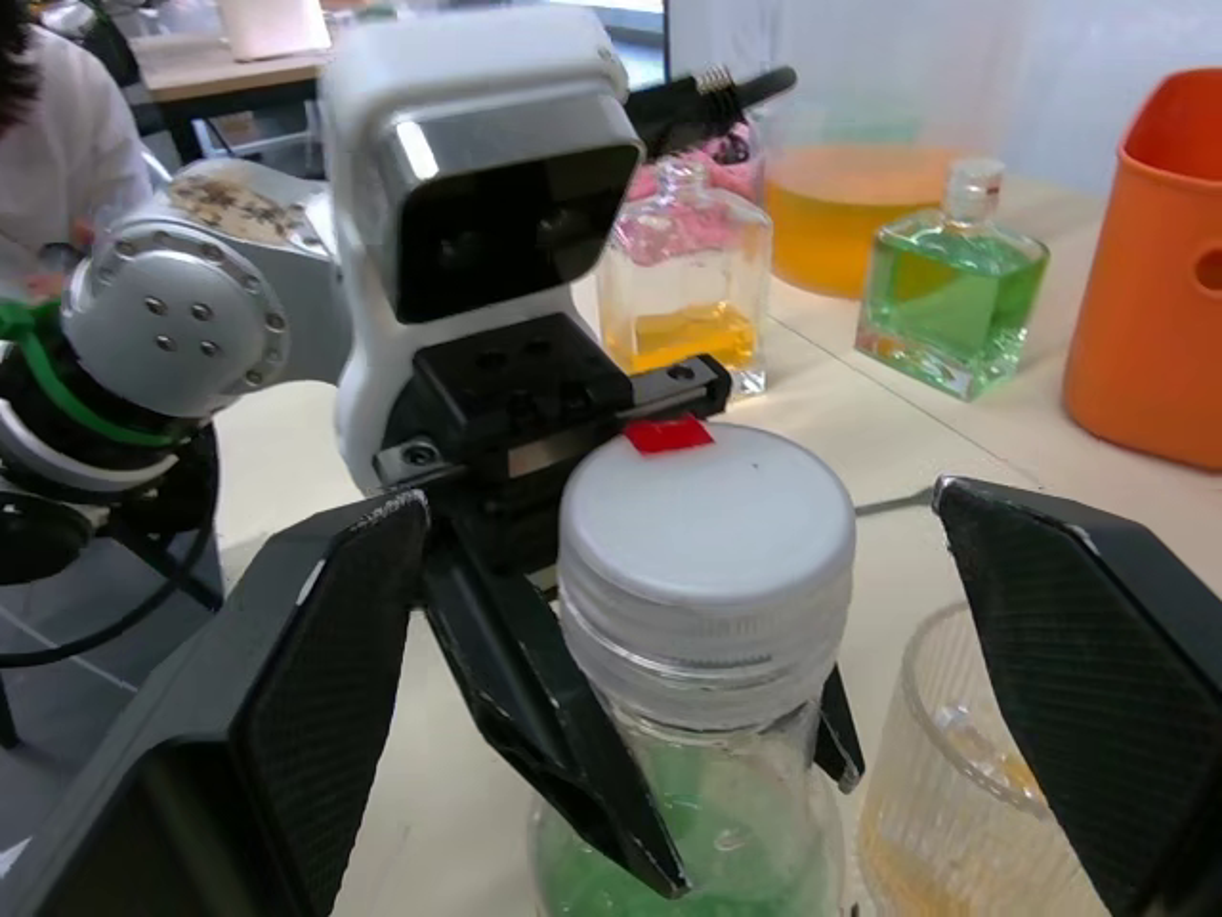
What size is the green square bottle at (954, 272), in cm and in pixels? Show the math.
Physical size ≈ 12.9 cm
Endpoints: (924, 378), (988, 158)
Apparent size = √((988 − 924)² + (378 − 158)²) = 229 px
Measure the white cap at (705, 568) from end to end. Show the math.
Physical size ≈ 4.3 cm
Endpoints: (697, 729), (713, 425)
Apparent size = √((713 − 697)² + (729 − 425)²) = 304 px
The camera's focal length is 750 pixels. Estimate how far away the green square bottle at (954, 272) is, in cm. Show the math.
Distance = focal length × physical size ÷ apparent size = 750 × 12.9 ÷ 229 = 42.2 cm
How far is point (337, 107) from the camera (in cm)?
10.4
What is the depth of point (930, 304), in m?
0.441
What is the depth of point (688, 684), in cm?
9.0
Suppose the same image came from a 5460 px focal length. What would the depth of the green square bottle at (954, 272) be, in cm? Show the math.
Distance = focal length × physical size ÷ apparent size = 5460 × 12.9 ÷ 229 = 307.6 cm
